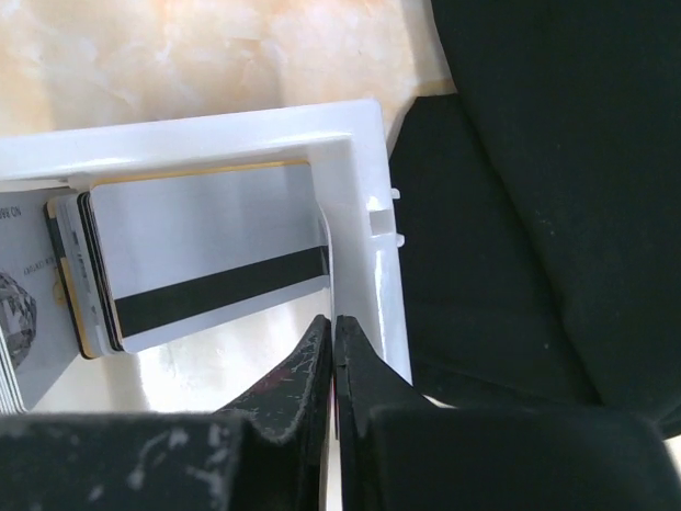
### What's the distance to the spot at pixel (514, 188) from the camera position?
19.2 centimetres

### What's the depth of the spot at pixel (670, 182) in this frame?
17.4 centimetres

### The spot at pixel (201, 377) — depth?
21.2 centimetres

